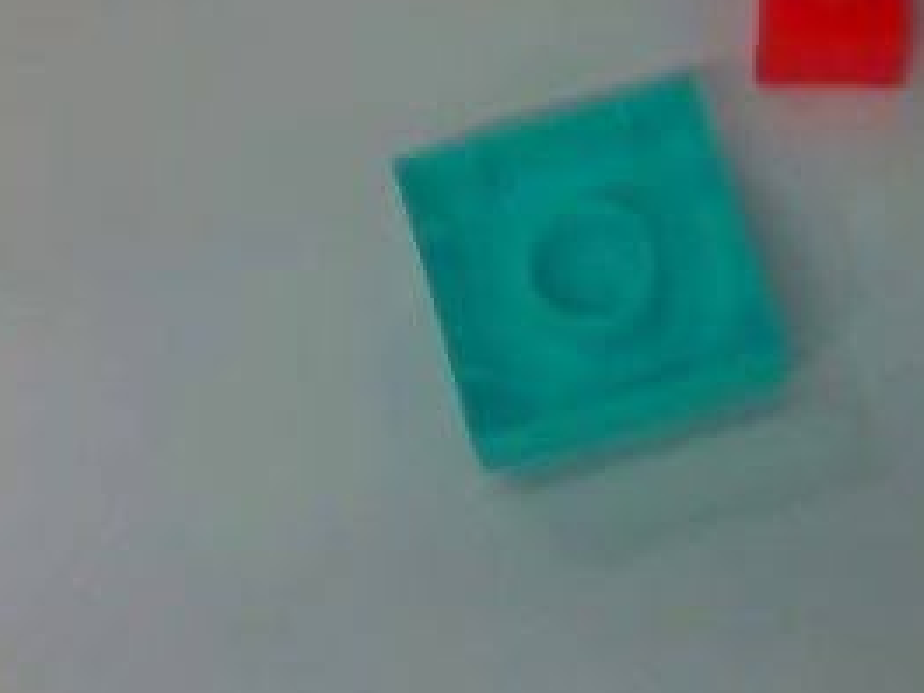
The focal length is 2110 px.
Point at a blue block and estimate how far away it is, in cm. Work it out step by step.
Location: (593, 264)
Opposite edges: (550, 115), (640, 435)
Size in pixels = √((640 - 550)² + (435 - 115)²) = 332 px
Physical size ≈ 3.4 cm
Depth = focal length × physical size / size in pixels = 2110 × 3.4 / 332 = 21.6 cm
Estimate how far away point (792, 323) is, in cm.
21.9
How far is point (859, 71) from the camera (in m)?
0.23
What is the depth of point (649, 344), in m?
0.21
